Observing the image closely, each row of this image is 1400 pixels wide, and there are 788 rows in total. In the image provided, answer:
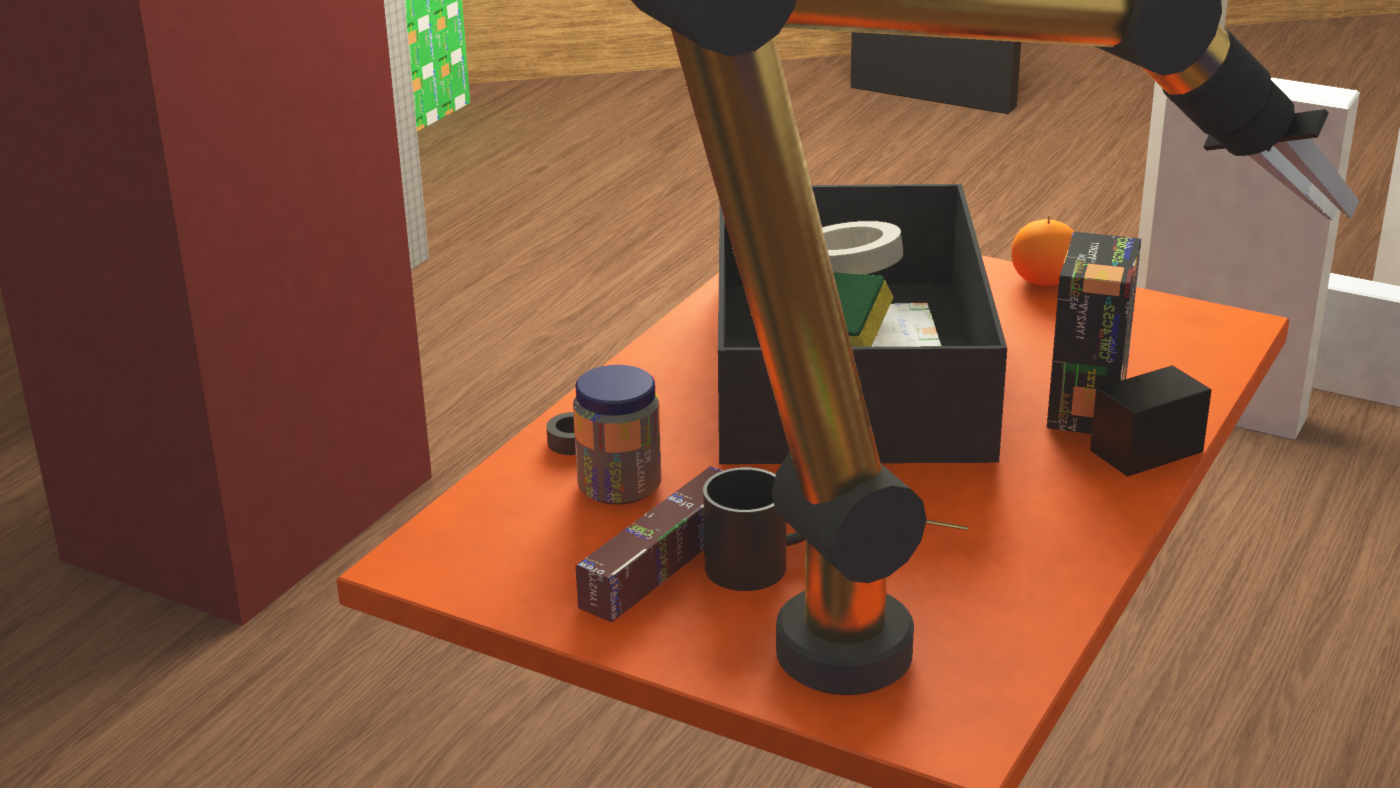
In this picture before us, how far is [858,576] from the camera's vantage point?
54.61 inches

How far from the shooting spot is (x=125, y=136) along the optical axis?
2663 mm

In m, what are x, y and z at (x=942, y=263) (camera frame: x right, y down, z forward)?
(0.266, -0.143, 2.049)

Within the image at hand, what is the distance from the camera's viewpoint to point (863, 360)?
1.685 meters

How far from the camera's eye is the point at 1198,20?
138.7 centimetres

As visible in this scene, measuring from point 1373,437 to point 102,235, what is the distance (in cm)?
229.7

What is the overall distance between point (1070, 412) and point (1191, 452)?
0.384 feet

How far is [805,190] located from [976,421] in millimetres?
538

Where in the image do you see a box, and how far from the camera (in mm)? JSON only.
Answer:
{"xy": [1150, 420], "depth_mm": 1690}

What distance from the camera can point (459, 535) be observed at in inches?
64.64

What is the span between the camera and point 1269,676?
9.470 ft

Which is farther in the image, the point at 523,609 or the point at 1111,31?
the point at 523,609

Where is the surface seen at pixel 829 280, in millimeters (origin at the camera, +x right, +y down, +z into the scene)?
(89, -78, 1279)

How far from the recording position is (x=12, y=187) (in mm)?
2838

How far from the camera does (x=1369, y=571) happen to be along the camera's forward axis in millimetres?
3129

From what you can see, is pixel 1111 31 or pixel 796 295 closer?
pixel 796 295

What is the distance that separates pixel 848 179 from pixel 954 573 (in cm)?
314.6

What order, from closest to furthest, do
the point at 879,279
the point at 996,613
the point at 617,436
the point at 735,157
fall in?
the point at 735,157 < the point at 996,613 < the point at 617,436 < the point at 879,279
